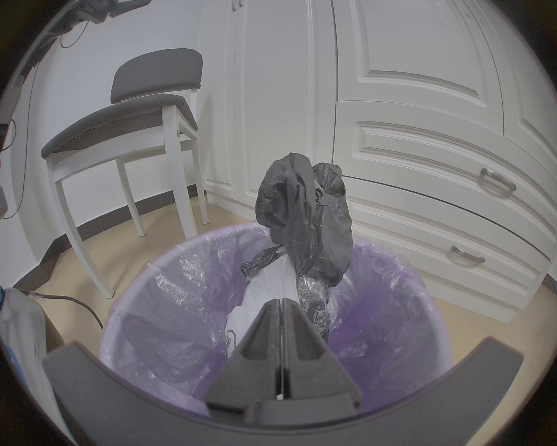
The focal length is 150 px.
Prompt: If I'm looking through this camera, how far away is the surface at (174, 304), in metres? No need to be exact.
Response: The depth is 0.10 m.

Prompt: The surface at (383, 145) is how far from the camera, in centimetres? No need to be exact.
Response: Roughly 26 cm.

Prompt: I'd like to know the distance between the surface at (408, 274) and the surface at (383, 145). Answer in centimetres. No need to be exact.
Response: roughly 30 cm

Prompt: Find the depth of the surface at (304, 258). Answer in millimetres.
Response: Its depth is about 90 mm.

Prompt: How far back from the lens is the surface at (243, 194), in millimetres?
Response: It's roughly 635 mm from the lens.

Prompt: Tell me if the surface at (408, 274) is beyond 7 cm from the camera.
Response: yep

